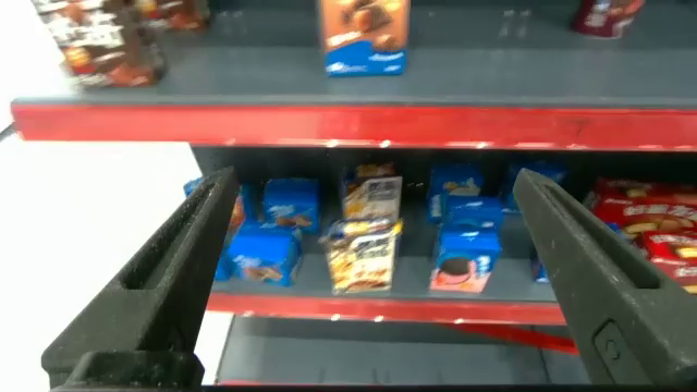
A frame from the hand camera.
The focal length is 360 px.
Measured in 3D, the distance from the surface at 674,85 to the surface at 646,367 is 16.5 inches.
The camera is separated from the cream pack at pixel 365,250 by 22.5 inches.
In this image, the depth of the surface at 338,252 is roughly 22.4 inches.
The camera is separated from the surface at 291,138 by 14.2 inches.
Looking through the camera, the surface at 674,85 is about 14.0 inches away.
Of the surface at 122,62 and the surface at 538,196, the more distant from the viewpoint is the surface at 122,62.
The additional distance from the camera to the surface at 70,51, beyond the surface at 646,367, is 11.5 inches.
